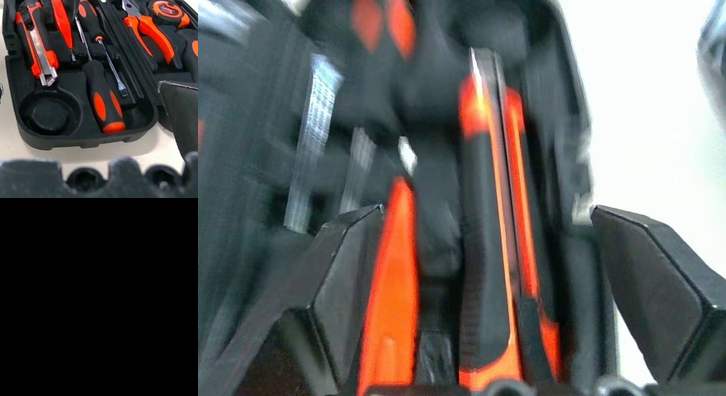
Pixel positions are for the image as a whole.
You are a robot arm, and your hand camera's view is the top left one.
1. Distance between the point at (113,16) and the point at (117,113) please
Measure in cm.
15.4 centimetres
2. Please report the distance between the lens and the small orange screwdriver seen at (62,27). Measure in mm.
290 millimetres
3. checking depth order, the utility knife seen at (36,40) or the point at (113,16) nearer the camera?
The utility knife seen at (36,40)
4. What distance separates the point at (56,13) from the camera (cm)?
30.7 centimetres
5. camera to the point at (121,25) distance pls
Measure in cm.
31.7 centimetres
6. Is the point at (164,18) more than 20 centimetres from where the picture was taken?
Yes
